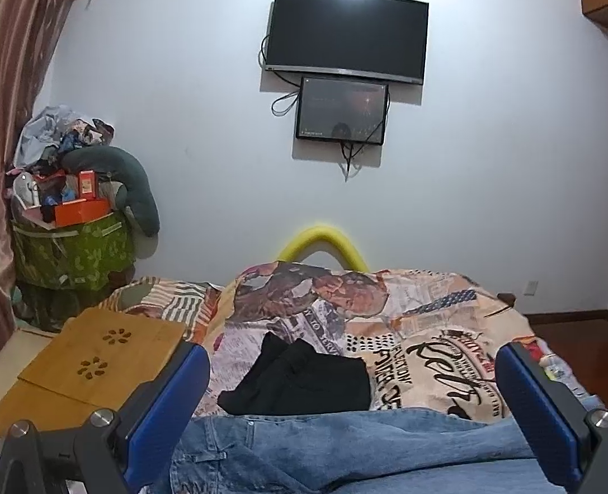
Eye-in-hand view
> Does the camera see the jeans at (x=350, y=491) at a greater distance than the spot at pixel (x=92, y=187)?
No
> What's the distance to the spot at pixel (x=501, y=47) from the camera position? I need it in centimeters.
It's 135.5 cm away.
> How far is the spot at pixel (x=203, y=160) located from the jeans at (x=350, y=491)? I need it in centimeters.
156.1 cm
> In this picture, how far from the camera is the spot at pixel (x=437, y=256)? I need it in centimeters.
I'd estimate 170.5 cm.
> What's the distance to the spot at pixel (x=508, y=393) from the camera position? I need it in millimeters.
Depth: 93 mm.
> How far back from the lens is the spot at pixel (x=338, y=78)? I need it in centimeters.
140.9 cm from the camera.
